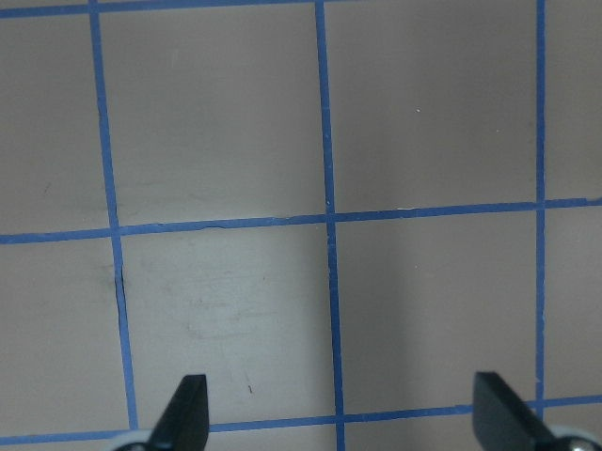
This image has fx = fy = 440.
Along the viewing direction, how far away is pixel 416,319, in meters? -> 0.504 meters
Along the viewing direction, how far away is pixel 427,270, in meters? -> 0.498 meters
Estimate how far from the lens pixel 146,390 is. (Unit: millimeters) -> 502 millimeters
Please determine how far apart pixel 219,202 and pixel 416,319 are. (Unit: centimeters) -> 26.2 centimeters
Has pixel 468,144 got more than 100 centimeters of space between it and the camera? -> no
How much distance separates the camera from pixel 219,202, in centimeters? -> 48.3 centimeters
